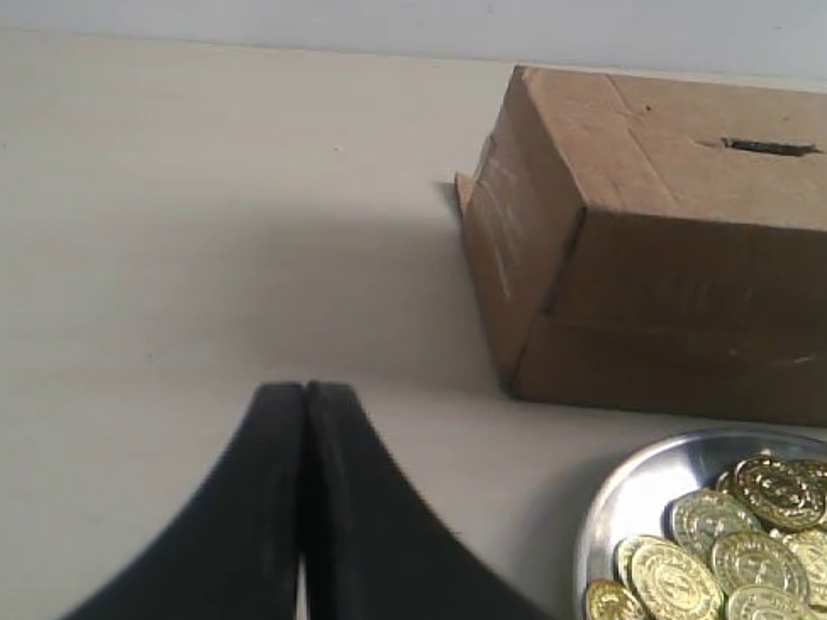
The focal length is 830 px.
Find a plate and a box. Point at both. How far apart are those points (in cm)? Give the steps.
Plate: at (612, 503), depth ~ 31.9 cm
Box: at (680, 261), depth ~ 32.6 cm
Gap across the image ~ 9.6 cm
Depth gap = 32.6 - 31.9 = 0.7 cm
Distance = sqrt(gap across the image**2 + depth gap**2) = sqrt(9.6**2 + 0.7**2) = 9.6 cm
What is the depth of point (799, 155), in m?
0.372
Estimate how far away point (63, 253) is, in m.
0.428
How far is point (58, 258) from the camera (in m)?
0.424
